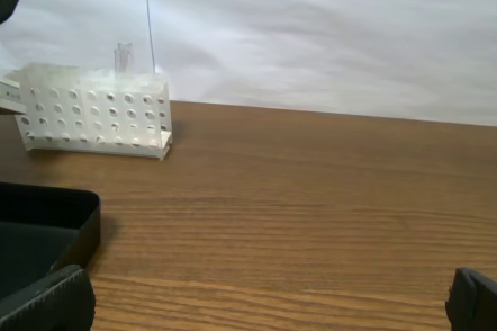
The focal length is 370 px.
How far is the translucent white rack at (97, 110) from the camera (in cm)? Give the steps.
Actual size ≈ 10.1 cm
Opposite edges: (88, 151), (93, 70)
Size in pixels = √((93 − 88)² + (151 − 70)²) = 81 px
Depth = focal length × actual size ÷ size in pixels = 370 × 10.1 ÷ 81 = 46.1 cm
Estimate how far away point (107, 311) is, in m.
0.28
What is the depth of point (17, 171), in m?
0.43
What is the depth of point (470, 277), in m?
0.09
